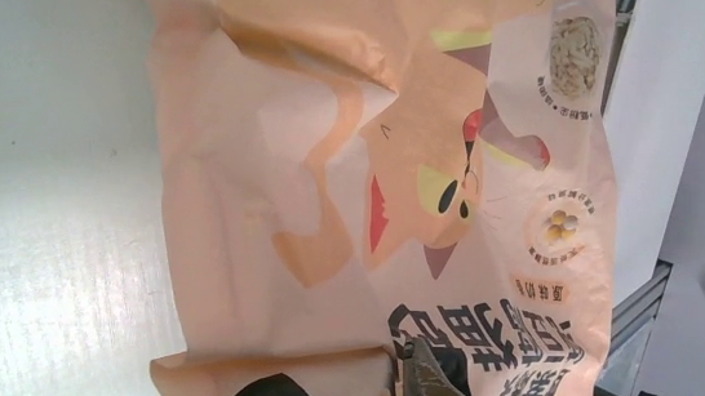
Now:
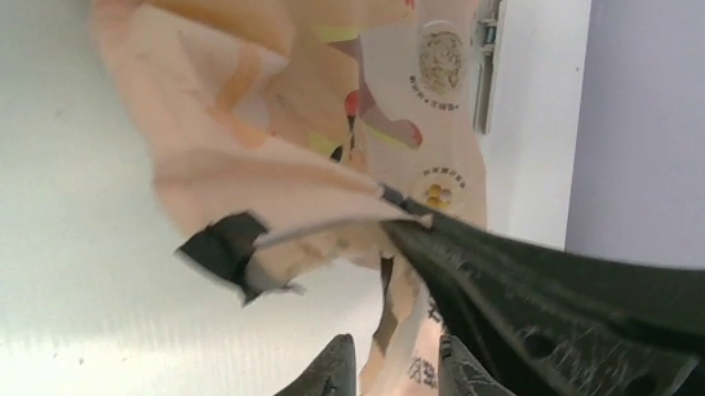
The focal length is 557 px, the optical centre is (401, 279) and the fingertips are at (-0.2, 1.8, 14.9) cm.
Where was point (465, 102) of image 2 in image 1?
[597, 99]
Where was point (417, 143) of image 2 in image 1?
[544, 163]
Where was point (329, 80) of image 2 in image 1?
[447, 102]
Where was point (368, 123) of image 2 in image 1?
[489, 141]
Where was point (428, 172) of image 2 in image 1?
[553, 196]
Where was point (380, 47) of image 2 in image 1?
[509, 46]
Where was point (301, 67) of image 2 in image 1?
[414, 92]
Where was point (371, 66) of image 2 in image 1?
[496, 72]
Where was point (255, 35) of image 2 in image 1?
[358, 66]
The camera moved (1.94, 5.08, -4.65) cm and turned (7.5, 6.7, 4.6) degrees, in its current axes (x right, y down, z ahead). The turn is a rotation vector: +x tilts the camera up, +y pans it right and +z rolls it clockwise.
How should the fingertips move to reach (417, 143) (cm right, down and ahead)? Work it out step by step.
In image 1: (544, 163)
Lens distortion: small
Without the rotation = (544, 163) rotated by (-7.5, -6.7, -4.6) degrees = (468, 231)
Shift in y = 231 − 143 = 88 px
Pixels from centre = 231 − 279 = -48 px
Depth = (focal length × move down − pixels from centre × move ahead) / shift = (557 × 5.08 − (-48) × (-4.65)) / 88 = (2829.56 − 223.2) / 88 = 2606.36 / 88 = 29.6 cm
Right of the camera = (x − centre x) × depth / focal length = (417 − 401) × 29.6 / 557 = 0.9 cm
Down from the camera = (y − centre y) × depth / focal length = (143 − 279) × 29.6 / 557 = -7.2 cm
Offset = (right, down, depth) − fingertips = (0.9, -7.2, 29.6) − (-0.2, 1.8, 14.9) = (1.1, -9.0, 14.7) cm
Between the fingers? no
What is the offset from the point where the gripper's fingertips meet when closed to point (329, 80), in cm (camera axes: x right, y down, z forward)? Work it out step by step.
In image 1: (447, 102)
Lens distortion: small
Without the rotation = (447, 102) rotated by (-7.5, -6.7, -4.6) degrees = (370, 179)
Shift in y = 179 − 80 = 99 px
Pixels from centre = 179 − 279 = -100 px
Depth = (focal length × move down − pixels from centre × move ahead) / shift = (557 × 5.08 − (-100) × (-4.65)) / 99 = (2829.56 − 465) / 99 = 2364.56 / 99 = 23.9 cm
Right of the camera = (x − centre x) × depth / focal length = (329 − 401) × 23.9 / 557 = -3.1 cm
Down from the camera = (y − centre y) × depth / focal length = (80 − 279) × 23.9 / 557 = -8.5 cm
Offset = (right, down, depth) − fingertips = (-3.1, -8.5, 23.9) − (-0.2, 1.8, 14.9) = (-2.9, -10.3, 9.0) cm
Between the fingers? no
